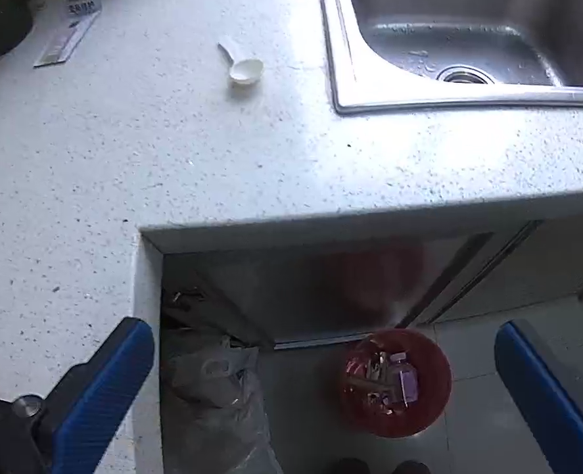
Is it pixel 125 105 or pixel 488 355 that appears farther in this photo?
pixel 488 355

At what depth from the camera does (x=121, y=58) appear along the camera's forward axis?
361 millimetres

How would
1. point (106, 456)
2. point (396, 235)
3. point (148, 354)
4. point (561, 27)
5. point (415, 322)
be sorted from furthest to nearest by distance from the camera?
point (415, 322) → point (561, 27) → point (396, 235) → point (106, 456) → point (148, 354)

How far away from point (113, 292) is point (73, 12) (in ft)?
1.318

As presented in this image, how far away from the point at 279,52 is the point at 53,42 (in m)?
0.302

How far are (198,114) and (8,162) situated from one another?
212mm

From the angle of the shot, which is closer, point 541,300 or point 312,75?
point 312,75

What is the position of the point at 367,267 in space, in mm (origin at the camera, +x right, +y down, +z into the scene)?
(87, 36, 461)

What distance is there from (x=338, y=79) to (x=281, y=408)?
826 millimetres

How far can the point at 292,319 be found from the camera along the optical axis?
697mm

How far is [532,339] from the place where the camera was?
87 mm

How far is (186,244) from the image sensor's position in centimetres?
29.4

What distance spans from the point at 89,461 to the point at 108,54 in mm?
411

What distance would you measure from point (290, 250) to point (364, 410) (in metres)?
0.674

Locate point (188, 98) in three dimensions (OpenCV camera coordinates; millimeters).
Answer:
(-91, -118, 325)

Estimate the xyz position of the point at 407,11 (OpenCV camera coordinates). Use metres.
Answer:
(0.192, -0.376, 0.575)

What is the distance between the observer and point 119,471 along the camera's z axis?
0.701 ft

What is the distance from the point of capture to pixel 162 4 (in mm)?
393

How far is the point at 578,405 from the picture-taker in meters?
0.062

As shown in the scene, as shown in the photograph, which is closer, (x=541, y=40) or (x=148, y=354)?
(x=148, y=354)

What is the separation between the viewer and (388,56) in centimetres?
57.6

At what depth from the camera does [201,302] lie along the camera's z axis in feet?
1.586

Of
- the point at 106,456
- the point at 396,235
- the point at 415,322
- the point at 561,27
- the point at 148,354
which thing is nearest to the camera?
the point at 148,354
